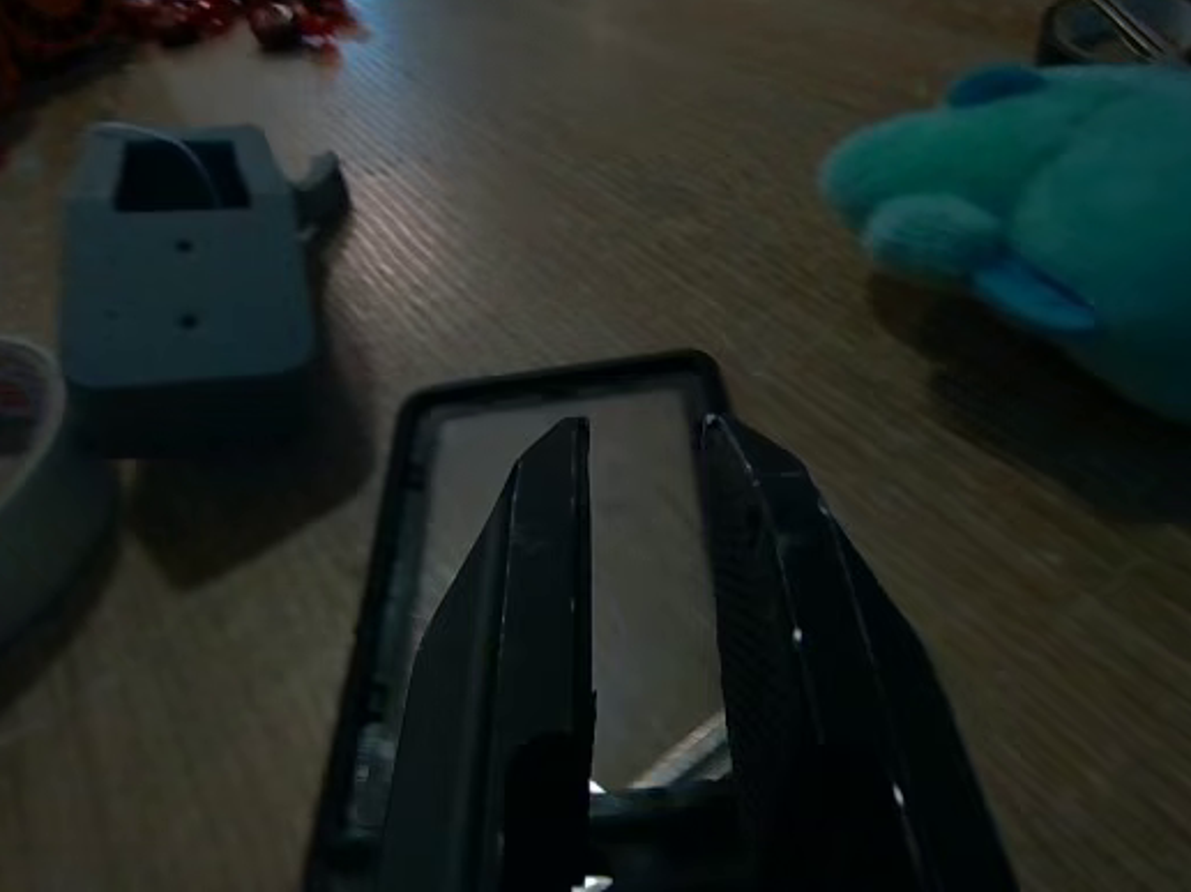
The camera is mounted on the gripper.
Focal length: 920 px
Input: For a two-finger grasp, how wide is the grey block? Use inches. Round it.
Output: Approx. 2 in
